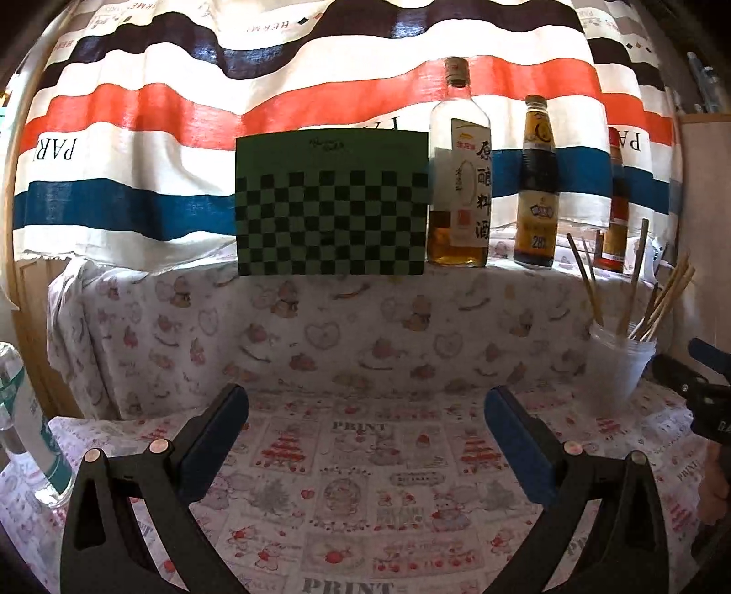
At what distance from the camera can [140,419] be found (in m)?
0.264

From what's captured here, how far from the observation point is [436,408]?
287 mm

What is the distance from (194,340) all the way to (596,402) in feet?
1.591

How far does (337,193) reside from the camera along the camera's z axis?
22.6cm

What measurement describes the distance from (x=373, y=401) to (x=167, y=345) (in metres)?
0.265

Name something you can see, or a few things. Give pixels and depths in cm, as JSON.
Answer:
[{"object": "printed tablecloth", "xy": [365, 502], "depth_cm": 17.1}]

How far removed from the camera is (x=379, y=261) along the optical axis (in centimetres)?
24.9

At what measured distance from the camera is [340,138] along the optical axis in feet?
0.686

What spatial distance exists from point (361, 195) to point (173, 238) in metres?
0.244

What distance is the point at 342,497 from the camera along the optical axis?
0.577 feet

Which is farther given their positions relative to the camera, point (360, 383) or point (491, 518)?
point (360, 383)

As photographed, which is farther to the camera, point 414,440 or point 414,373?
point 414,373

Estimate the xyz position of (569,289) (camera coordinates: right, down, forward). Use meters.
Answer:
(0.261, -0.019, 0.285)

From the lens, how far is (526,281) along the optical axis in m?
0.280

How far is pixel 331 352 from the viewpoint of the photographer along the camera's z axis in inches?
11.31

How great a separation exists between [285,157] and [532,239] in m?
0.304

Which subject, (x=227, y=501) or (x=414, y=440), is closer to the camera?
(x=227, y=501)

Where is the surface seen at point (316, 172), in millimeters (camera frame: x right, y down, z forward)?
(-40, -113, 219)
